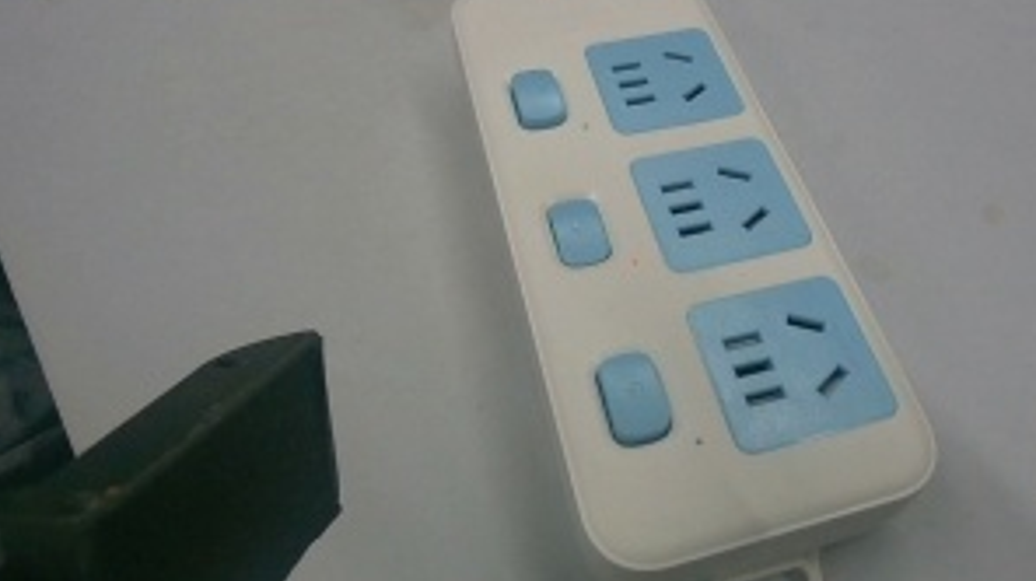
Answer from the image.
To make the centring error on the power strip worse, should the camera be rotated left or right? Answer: left
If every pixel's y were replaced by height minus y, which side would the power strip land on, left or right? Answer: right
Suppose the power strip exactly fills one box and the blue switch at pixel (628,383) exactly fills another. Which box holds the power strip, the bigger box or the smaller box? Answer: the bigger box
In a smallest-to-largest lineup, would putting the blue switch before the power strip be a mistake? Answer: no
